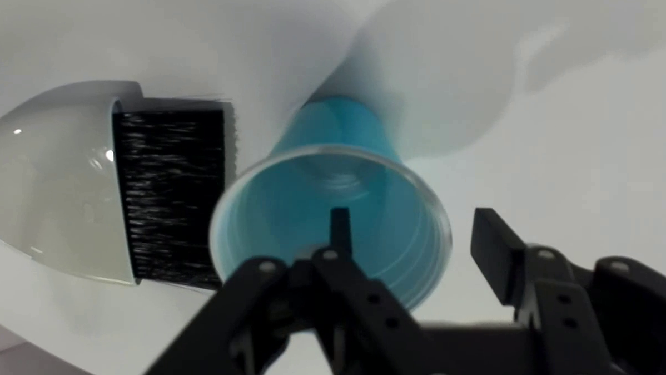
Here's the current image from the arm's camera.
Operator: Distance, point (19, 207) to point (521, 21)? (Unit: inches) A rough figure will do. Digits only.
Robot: 13
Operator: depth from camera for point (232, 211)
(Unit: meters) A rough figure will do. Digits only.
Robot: 0.17
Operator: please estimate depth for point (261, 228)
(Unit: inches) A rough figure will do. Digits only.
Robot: 8
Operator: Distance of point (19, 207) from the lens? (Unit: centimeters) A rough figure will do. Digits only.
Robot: 27
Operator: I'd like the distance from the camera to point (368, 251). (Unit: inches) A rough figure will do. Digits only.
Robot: 9
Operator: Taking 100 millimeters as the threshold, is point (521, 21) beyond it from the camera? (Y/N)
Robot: Y.
